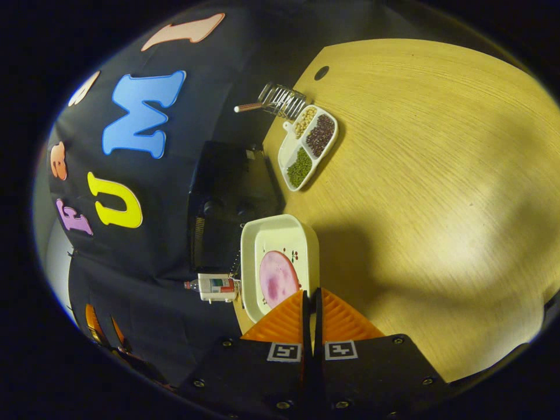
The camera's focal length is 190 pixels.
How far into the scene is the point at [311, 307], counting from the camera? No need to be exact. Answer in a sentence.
Seen from the camera, the point at [311, 307] lies at a depth of 0.12 m.
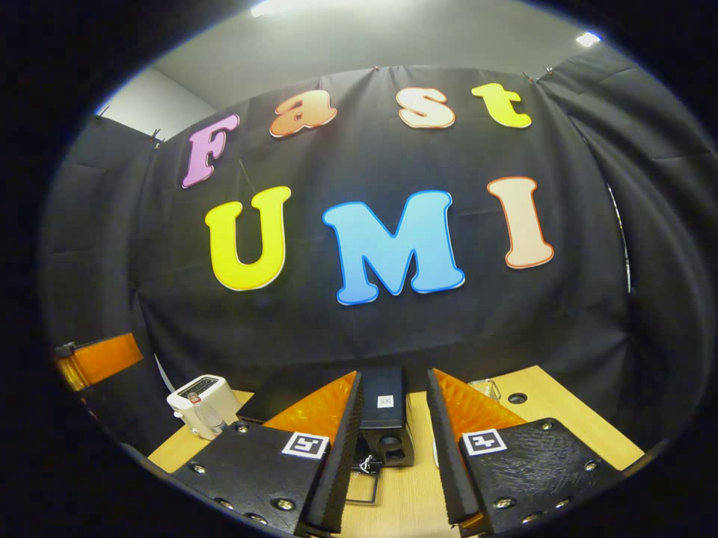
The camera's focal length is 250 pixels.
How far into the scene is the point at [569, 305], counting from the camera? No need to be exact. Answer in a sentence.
Seen from the camera, the point at [569, 305] lies at a depth of 0.54 m.
